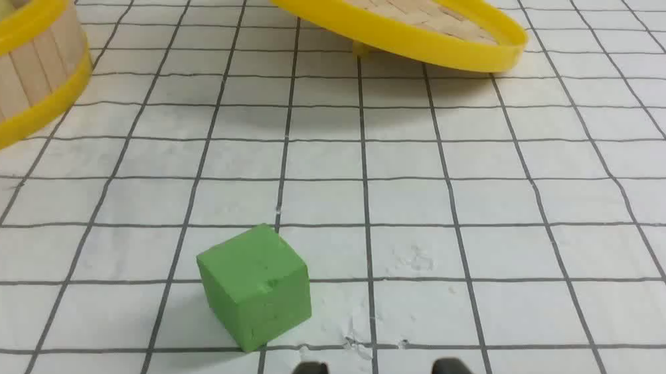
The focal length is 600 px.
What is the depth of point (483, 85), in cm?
43.9
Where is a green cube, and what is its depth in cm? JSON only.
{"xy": [254, 274], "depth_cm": 24.8}
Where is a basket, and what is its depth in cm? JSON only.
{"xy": [4, 77], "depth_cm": 35.3}
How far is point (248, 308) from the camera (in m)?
0.243
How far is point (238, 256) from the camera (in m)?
0.254
